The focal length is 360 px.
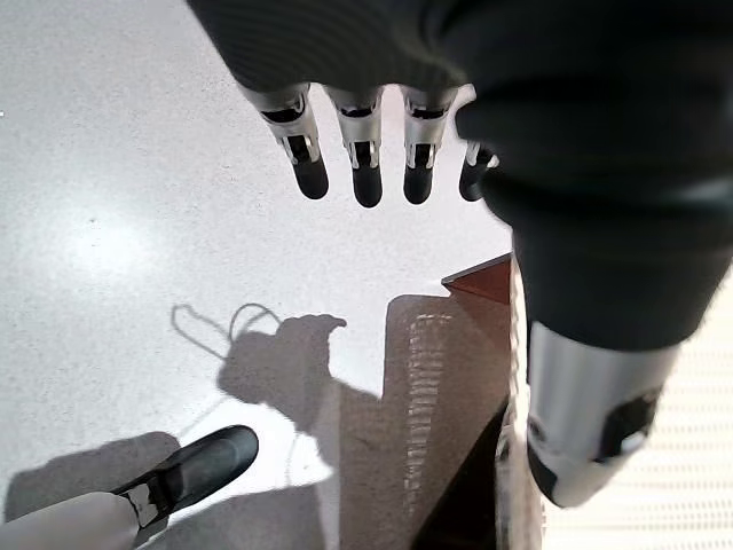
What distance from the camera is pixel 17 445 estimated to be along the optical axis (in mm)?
421

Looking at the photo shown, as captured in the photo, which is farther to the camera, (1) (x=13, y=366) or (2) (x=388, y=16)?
(1) (x=13, y=366)

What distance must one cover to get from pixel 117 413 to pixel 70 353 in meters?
0.099

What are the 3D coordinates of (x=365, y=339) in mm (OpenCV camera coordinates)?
(-14, 70, 568)

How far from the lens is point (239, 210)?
22.46 inches

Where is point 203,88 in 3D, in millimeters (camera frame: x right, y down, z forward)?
(-291, -352, 612)

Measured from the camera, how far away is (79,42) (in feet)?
1.889

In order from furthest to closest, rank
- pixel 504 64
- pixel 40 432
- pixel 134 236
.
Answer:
pixel 134 236 > pixel 40 432 > pixel 504 64

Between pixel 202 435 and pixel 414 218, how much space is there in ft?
1.572

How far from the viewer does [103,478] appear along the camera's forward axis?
43.8cm

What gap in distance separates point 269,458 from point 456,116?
0.527 meters

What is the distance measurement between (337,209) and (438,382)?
336mm

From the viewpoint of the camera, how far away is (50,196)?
508 mm

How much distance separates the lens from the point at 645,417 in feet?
0.229

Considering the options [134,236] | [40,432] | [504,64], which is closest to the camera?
[504,64]

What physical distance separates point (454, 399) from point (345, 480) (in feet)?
0.676

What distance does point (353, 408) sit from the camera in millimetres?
536

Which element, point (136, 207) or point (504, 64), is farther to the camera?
point (136, 207)

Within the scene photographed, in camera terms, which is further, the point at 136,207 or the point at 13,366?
the point at 136,207

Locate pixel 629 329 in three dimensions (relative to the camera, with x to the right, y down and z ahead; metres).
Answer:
(0.041, 0.005, 0.058)

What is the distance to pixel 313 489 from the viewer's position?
19.63 inches

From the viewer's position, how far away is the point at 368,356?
56.1 centimetres

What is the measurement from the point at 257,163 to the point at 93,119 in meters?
0.246
